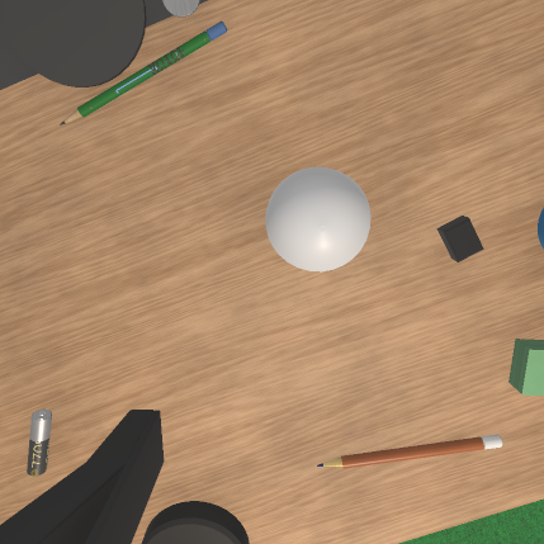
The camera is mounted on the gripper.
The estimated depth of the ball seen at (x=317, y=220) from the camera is twenty-five centimetres.
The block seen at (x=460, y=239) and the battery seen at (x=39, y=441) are thirty-five centimetres apart.
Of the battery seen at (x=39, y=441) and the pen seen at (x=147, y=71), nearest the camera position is the pen.
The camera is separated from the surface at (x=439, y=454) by thirty-five centimetres.
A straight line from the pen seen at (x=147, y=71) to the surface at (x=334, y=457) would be thirty-two centimetres long.
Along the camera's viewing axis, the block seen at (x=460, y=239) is thirty centimetres out.
